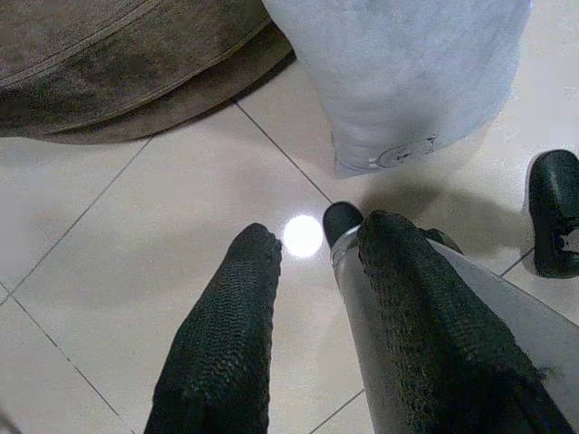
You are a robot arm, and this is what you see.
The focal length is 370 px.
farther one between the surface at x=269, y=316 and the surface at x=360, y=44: The surface at x=360, y=44.
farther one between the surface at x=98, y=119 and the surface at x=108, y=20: The surface at x=98, y=119.
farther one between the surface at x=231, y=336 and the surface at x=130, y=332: The surface at x=130, y=332.
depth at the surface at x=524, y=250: 57.8 cm.
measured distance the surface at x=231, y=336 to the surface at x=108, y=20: 29.9 cm.
